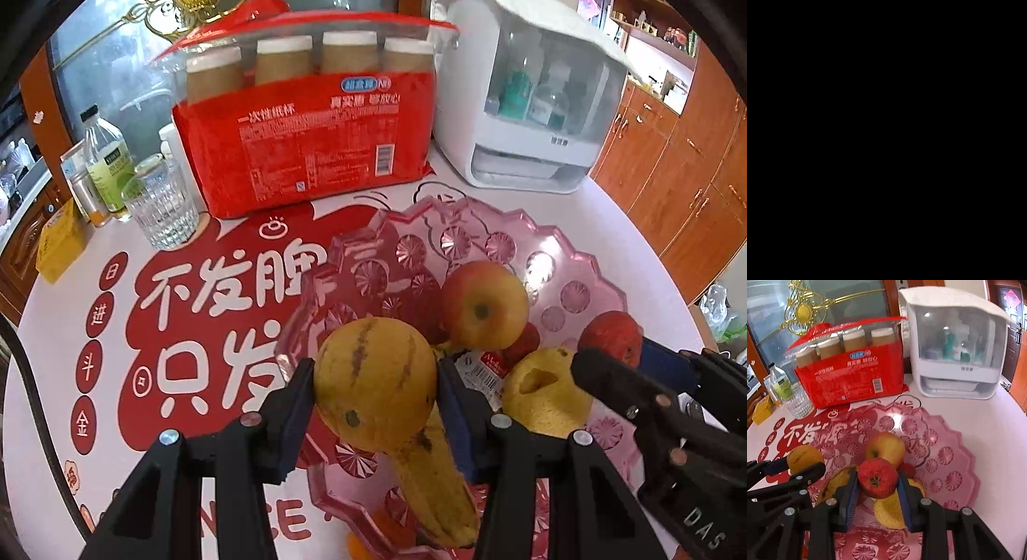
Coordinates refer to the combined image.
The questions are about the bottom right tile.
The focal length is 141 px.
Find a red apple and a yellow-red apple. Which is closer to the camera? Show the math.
Red apple: at (878, 477), depth ~ 10.6 cm
Yellow-red apple: at (887, 447), depth ~ 20.1 cm
Depths: 10.6 < 20.1
Closer to the camera: red apple
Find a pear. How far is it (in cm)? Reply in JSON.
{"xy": [891, 512], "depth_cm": 14.8}
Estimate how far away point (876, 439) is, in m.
0.21
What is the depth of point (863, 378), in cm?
33.7
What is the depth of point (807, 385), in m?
0.34
